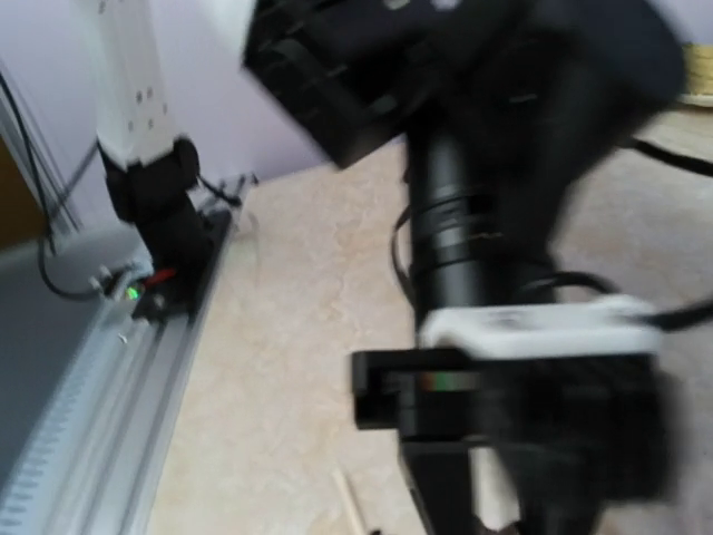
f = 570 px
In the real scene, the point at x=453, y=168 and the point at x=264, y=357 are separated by 10.3 inches, point to point.
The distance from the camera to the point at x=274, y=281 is 20.4 inches.
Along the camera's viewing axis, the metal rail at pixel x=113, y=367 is 18.4 inches out.
